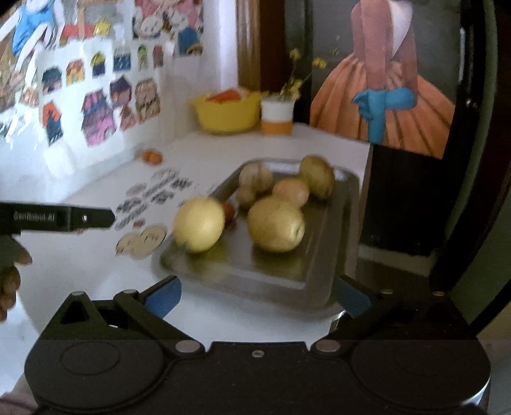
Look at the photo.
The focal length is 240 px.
Hey, how wide's the pale round fruit at <199, 221>? Use a full sentence.

The physical width of the pale round fruit at <199, 221> comes out to 5.4 centimetres.

Determine whether the yellow bowl or the pale round fruit at <199, 221> is closer to the camera. Use a full sentence.

From the camera's viewpoint, the closer of the yellow bowl and the pale round fruit at <199, 221> is the pale round fruit.

Now find how far the pale round fruit at <199, 221> is from the metal tray at <297, 278>. Use a full sentence.

The segment joining the metal tray at <297, 278> and the pale round fruit at <199, 221> has a length of 11.3 centimetres.

What's the distance to the metal tray from the camera position? Use a full sentence.

The metal tray appears at a camera distance of 22.6 centimetres.

